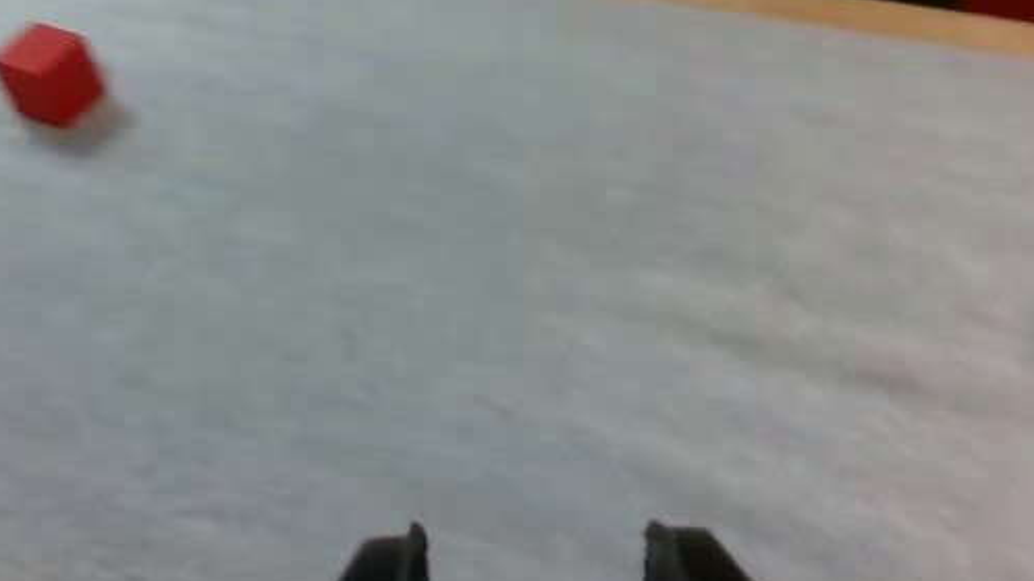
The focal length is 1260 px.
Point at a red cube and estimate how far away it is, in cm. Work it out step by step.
Position in the image: (52, 71)
Edge pixels: (21, 35), (81, 112)
Apparent span = √((81 - 21)² + (112 - 35)²) = 98 px
True span ≈ 5.2 cm
Distance from the camera = focal length × true span / apparent span = 1260 × 5.2 / 98 = 66.9 cm
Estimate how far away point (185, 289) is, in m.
0.611
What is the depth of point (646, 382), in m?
0.530
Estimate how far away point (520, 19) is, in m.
0.725
